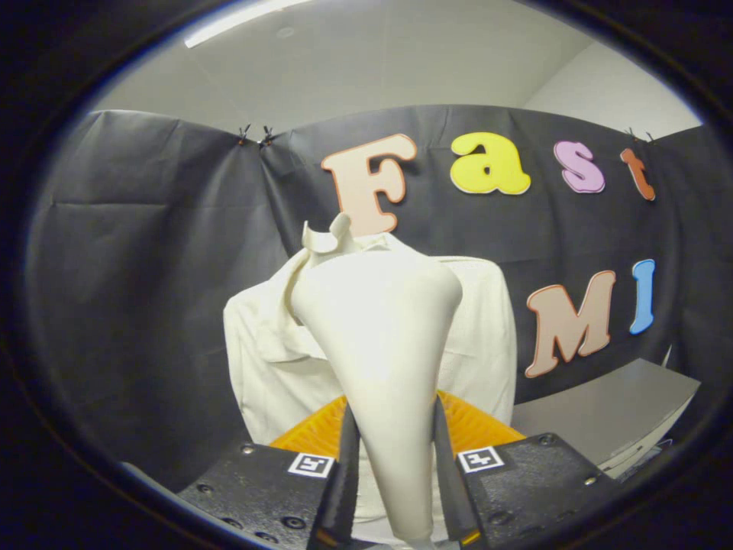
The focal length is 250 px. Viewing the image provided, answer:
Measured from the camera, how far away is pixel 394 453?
8.6 centimetres

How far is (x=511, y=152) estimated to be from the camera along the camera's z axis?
543 mm

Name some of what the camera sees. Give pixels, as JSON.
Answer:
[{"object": "cream collared shirt", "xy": [484, 336]}]

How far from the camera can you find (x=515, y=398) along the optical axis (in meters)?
0.57

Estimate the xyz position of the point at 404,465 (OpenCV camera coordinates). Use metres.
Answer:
(0.014, 0.107, 0.083)

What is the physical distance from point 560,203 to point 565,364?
1.911 feet

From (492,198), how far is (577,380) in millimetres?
756

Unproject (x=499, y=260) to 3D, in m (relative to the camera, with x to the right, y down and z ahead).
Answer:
(0.346, -0.047, 0.576)

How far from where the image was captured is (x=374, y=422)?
3.71 inches

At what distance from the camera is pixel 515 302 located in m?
0.57

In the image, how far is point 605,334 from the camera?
0.49 m

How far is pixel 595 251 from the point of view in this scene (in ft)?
1.63

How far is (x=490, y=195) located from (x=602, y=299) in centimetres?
52.8

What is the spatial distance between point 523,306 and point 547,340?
6.18 inches

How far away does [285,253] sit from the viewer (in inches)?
29.12
